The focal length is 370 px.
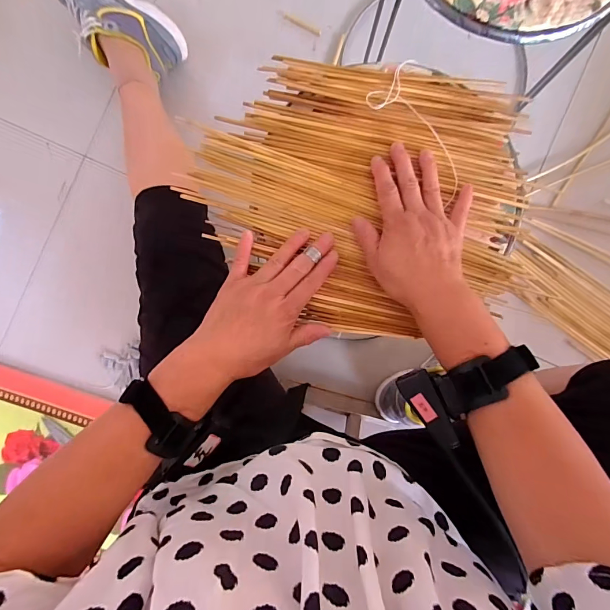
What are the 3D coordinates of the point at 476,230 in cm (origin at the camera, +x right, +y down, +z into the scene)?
(18.2, -7.9, 39.1)

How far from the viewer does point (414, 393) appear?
33.0cm

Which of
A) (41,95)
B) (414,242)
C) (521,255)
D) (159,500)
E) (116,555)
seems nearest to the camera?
(116,555)

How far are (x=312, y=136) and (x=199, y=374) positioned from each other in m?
0.266

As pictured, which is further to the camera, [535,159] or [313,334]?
[535,159]

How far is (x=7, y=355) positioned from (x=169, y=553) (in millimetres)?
689

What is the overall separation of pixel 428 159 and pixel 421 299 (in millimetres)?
152

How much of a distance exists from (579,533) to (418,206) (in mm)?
284

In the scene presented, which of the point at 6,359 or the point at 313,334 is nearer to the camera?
the point at 313,334

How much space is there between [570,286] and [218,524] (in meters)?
0.734

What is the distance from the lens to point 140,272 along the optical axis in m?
0.511

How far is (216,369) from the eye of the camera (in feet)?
1.075

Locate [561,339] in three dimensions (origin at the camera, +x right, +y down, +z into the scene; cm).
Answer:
(48.8, 6.6, 70.0)

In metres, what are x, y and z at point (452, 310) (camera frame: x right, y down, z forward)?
(0.125, 0.004, 0.314)

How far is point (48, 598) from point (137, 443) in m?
0.100

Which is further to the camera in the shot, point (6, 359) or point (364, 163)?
point (6, 359)

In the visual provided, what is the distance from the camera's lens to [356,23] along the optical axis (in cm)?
68.3

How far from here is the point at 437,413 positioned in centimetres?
32.3

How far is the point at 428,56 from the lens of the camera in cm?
67.4

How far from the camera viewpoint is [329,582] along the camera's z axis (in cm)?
23.1

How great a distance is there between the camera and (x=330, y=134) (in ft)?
1.273

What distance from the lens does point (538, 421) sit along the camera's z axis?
27.0 cm

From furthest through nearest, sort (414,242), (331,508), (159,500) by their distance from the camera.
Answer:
1. (159,500)
2. (414,242)
3. (331,508)
